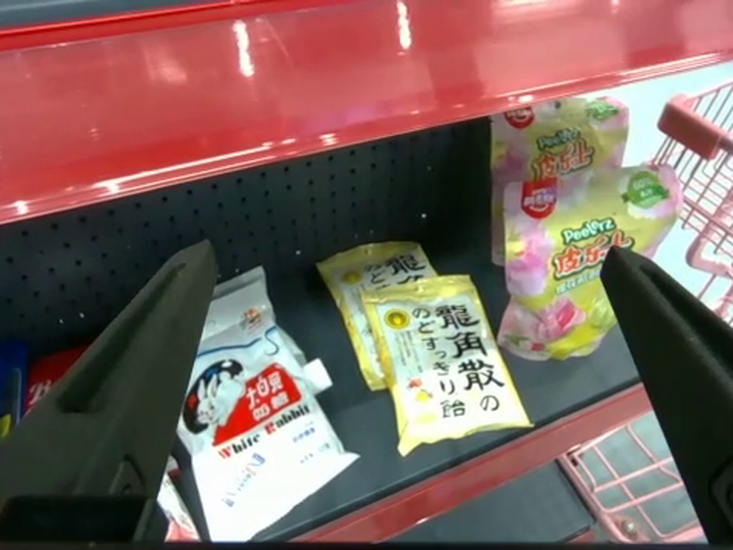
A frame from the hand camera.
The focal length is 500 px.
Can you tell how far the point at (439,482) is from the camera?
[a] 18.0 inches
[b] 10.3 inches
[a] 18.0 inches

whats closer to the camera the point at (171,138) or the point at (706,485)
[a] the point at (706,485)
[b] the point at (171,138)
[a] the point at (706,485)

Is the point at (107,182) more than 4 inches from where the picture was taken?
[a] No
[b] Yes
[b] Yes

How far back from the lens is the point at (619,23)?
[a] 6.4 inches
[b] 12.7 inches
[a] 6.4 inches

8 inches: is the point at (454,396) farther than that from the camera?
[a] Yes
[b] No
[a] Yes

